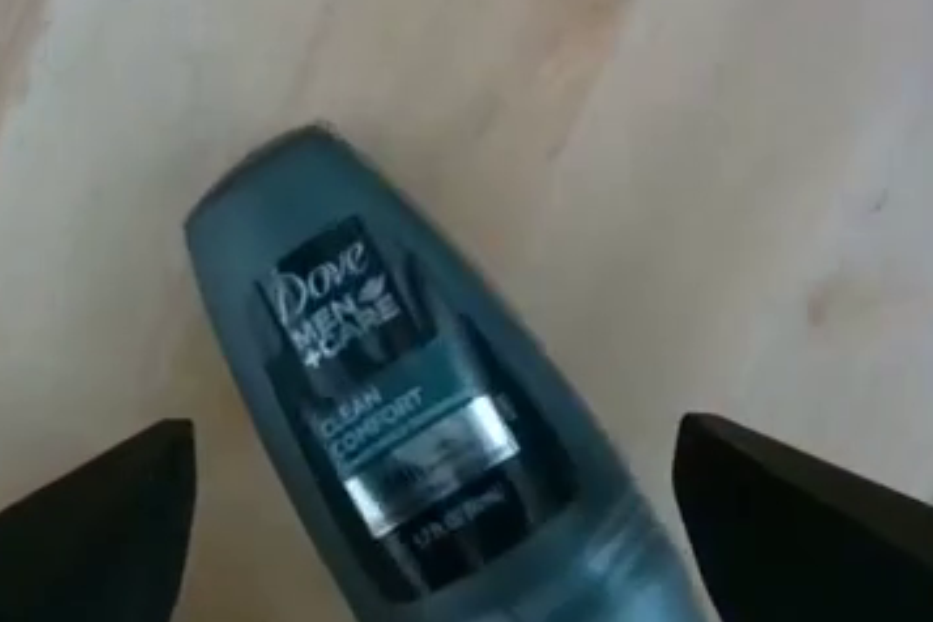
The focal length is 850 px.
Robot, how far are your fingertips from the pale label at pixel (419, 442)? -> 7 mm.
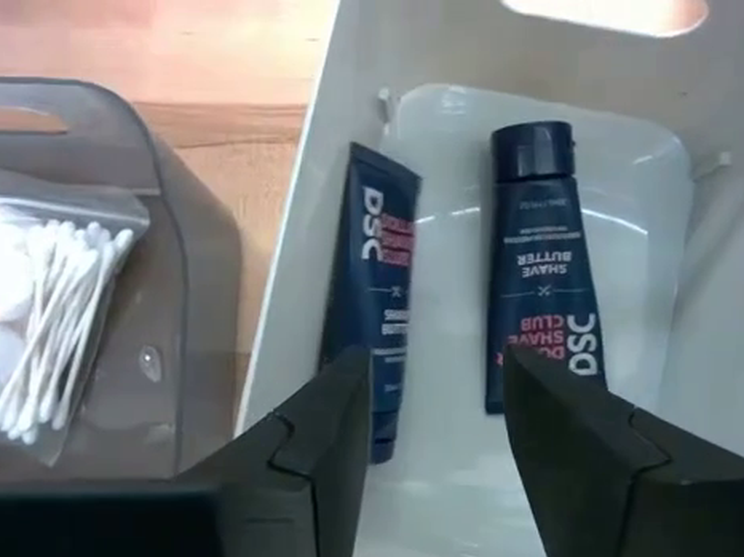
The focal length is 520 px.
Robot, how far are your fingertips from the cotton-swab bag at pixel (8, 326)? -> 159 mm.
